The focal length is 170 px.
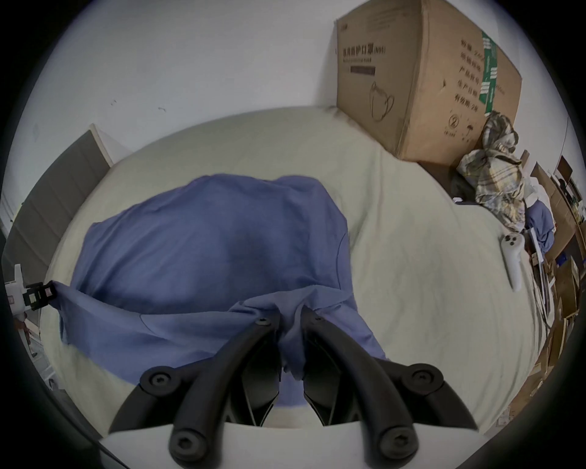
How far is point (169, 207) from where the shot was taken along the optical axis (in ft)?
0.807

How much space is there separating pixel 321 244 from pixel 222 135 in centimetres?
55.4

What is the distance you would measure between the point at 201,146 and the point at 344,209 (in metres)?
0.499

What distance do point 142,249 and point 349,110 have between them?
813mm

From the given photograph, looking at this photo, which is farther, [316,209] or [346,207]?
[346,207]

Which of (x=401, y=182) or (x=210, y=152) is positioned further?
(x=210, y=152)

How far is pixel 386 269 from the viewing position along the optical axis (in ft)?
0.626

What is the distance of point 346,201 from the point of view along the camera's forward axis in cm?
26.5

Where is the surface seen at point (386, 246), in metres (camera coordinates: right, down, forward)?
(0.124, 0.015, 0.210)

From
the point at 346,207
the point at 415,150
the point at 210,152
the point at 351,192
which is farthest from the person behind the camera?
the point at 210,152

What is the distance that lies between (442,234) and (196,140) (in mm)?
770

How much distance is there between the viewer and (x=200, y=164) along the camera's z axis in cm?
38.5

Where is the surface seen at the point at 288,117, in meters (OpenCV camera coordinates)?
(-0.018, -0.455, 0.575)

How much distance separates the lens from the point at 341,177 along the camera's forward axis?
30.5 cm

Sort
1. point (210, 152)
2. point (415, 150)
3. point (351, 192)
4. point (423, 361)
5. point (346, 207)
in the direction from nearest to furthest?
point (423, 361) < point (346, 207) < point (351, 192) < point (415, 150) < point (210, 152)

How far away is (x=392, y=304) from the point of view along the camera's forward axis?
165 millimetres

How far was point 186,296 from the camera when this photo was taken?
17.2 cm

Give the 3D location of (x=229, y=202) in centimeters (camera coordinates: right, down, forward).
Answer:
(-9.3, -4.7, 24.1)

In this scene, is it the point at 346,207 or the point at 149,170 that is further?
the point at 149,170

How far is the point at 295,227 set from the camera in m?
0.212

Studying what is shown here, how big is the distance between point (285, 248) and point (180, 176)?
351 millimetres

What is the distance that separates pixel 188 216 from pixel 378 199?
1.002 ft

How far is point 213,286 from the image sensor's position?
18.0cm
